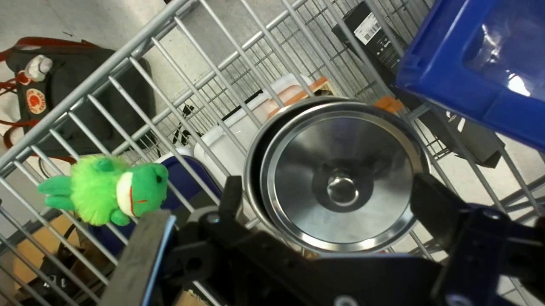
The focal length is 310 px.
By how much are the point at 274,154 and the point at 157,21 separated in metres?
0.110

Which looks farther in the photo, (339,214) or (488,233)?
(339,214)

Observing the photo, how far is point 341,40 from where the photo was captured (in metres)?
0.738

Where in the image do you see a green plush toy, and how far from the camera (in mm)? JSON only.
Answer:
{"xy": [102, 191], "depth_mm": 204}

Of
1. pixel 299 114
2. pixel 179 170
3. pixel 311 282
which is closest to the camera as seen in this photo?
pixel 311 282

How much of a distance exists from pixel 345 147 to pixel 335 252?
7.0 cm

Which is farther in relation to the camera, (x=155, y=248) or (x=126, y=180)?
(x=126, y=180)

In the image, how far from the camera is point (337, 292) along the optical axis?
2.87 inches

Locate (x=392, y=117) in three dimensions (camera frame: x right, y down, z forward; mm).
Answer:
(65, -20, 172)

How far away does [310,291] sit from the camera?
74 mm

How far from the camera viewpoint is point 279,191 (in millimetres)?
201

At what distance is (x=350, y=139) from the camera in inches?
7.13

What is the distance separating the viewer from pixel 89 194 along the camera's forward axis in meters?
0.203

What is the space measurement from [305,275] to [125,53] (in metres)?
0.187

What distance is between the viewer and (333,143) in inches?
7.25

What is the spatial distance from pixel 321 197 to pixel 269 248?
10.8 cm

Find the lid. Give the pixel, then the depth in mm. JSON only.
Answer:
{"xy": [306, 157], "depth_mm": 192}

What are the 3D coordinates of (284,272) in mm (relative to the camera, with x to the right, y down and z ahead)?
(3, 32, 83)

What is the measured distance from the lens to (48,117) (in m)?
0.214
